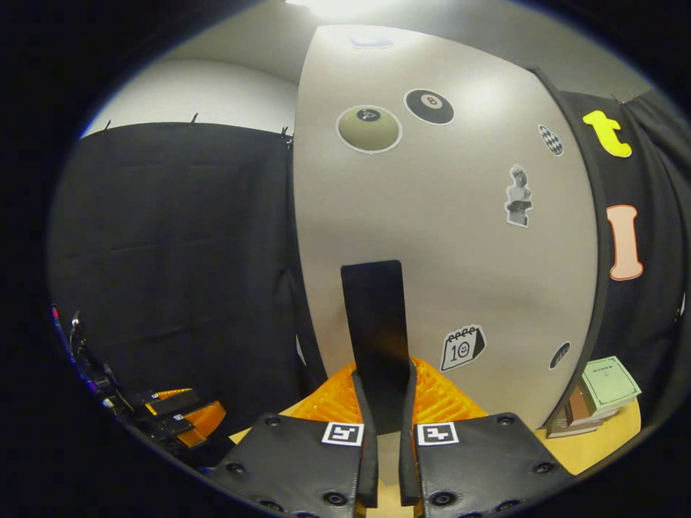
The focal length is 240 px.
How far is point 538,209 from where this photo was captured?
0.144m

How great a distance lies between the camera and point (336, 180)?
0.440 ft

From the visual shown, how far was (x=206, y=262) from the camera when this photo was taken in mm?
470

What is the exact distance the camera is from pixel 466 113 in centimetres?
13.9

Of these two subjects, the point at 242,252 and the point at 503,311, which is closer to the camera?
the point at 503,311

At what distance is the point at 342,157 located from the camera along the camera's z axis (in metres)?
0.134

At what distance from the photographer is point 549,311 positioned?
0.151 meters

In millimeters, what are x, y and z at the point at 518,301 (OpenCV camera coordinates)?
(142, 41, 148)

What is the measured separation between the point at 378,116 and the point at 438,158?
0.057 metres

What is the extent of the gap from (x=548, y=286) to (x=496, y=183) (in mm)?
121

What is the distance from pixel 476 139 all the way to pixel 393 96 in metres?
0.078

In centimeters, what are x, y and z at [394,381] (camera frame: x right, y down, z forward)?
(2.3, 7.3, 10.2)

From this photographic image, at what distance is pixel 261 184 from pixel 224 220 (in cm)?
14.3

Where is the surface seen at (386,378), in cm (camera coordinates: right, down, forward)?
(1.8, 7.0, 10.2)

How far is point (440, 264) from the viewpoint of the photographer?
0.142 metres

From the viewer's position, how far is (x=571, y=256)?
147 millimetres

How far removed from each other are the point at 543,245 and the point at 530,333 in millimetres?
96

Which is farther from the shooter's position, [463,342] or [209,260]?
[209,260]

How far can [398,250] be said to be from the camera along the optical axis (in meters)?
0.139

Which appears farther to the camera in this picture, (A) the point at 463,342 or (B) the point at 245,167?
(B) the point at 245,167

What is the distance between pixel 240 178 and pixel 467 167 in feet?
1.817
